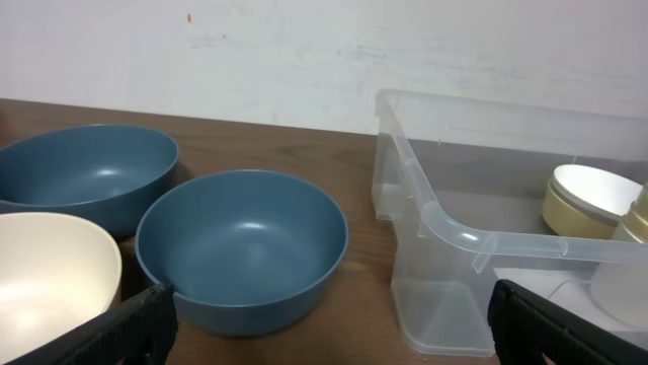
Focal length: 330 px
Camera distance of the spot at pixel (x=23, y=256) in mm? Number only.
252
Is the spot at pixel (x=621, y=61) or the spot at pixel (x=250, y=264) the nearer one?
spot at pixel (x=250, y=264)
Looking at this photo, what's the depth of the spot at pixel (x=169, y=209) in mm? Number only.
291
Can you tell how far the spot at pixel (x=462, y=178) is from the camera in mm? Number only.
457
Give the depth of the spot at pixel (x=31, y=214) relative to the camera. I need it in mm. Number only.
248
